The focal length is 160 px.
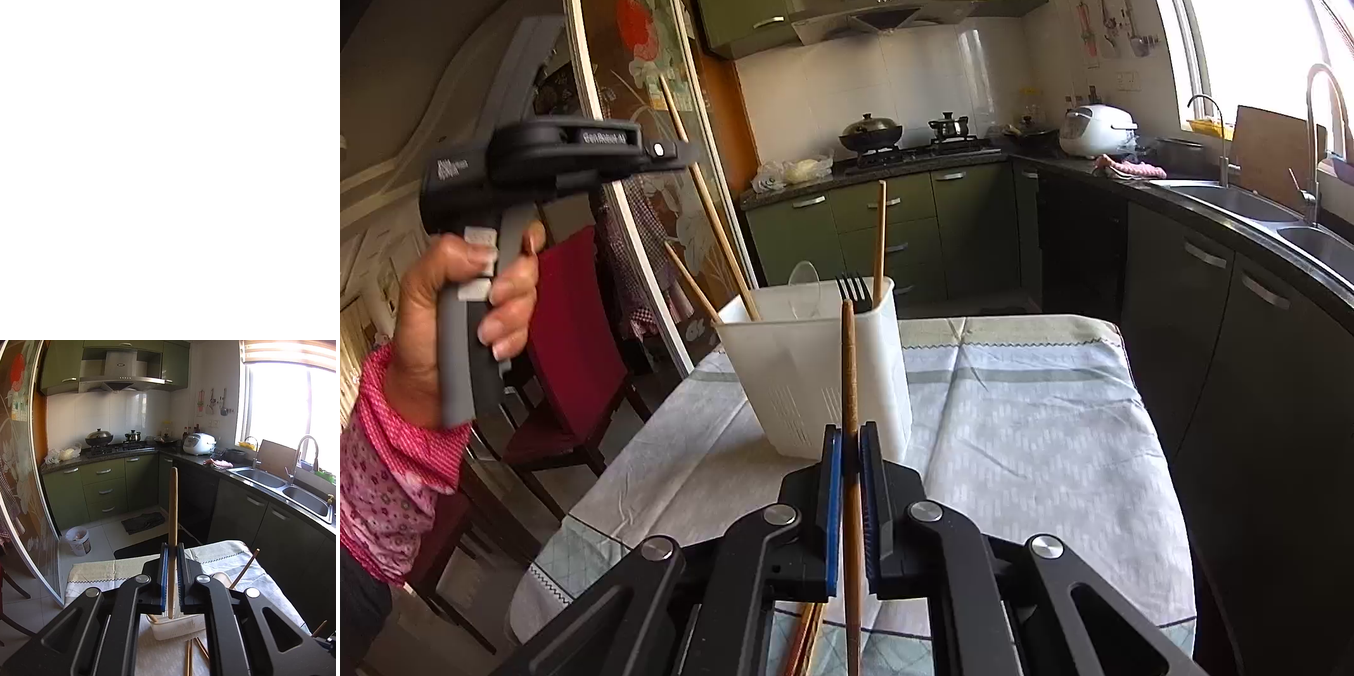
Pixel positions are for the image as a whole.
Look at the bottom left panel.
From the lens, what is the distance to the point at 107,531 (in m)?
1.694

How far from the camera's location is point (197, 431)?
1761mm

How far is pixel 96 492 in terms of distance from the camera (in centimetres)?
155.6

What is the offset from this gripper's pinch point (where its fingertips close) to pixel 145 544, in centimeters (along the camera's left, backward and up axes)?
(22.9, -142.3, -32.6)

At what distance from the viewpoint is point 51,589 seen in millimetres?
739

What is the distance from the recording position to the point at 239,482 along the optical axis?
0.926 m

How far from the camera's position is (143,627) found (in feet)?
0.931

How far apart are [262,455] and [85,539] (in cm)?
177.8

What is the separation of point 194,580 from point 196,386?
2216 millimetres

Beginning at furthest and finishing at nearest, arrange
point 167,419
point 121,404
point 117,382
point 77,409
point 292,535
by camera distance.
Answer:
1. point 167,419
2. point 121,404
3. point 77,409
4. point 117,382
5. point 292,535

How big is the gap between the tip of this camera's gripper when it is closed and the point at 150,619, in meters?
0.130

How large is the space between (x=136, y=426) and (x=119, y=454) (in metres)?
0.734

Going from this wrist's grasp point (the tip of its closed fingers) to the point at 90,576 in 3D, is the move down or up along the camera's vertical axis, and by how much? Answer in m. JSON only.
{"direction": "down", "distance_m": 0.164}

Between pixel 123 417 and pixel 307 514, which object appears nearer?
pixel 307 514

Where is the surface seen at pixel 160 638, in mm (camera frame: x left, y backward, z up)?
(17, -246, -270)

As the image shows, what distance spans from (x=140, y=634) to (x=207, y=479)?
43.42 inches

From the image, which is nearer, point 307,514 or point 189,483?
point 307,514

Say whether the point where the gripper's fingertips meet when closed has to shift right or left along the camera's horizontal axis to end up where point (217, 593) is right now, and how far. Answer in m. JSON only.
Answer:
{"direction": "right", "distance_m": 0.021}

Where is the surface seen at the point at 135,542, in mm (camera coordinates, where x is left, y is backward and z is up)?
(332, -1578, -349)

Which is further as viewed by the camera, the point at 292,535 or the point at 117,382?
the point at 117,382

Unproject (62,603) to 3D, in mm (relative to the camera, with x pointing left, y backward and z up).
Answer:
(774, -817, -692)

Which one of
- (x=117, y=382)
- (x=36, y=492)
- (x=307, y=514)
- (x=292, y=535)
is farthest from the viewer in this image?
(x=117, y=382)

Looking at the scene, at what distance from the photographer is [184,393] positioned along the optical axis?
1747 mm

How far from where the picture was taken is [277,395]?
3.098 ft

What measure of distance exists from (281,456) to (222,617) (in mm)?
1436

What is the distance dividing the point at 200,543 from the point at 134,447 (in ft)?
4.149

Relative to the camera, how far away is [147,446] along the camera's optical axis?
70.37 inches
